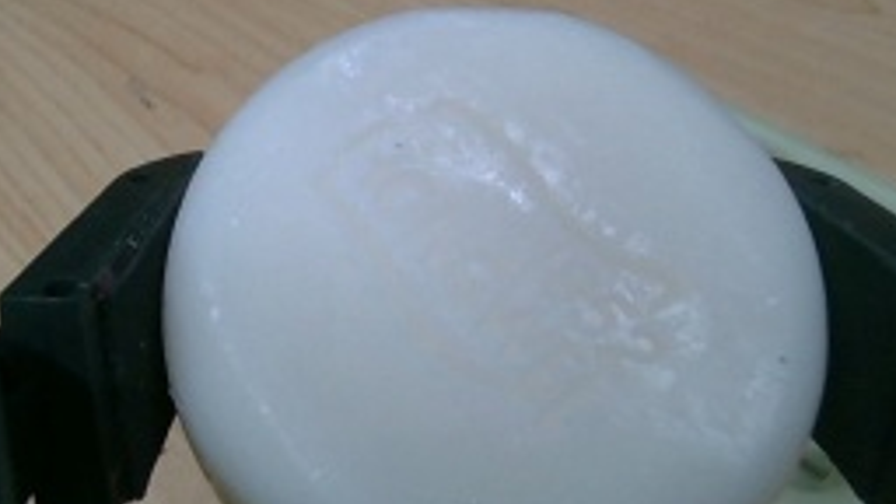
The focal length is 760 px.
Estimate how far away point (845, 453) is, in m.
0.075
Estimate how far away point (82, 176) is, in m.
0.238
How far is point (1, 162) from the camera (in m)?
0.244
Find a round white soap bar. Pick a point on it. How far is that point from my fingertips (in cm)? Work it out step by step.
Where the fingertips would meet: at (464, 219), depth: about 11.2 cm
Round white soap bar: at (495, 288), depth: about 6.9 cm
Forward = object depth - fingertip depth = 6.9 - 11.2 = -4.3 cm
Right of the fingertips: about -0.1 cm
Down from the fingertips: about 0.4 cm
Distance = sqrt(forward^2 + right^2 + down^2) = sqrt((-4.3)^2 + (-0.1)^2 + 0.4^2) = 4.3 cm
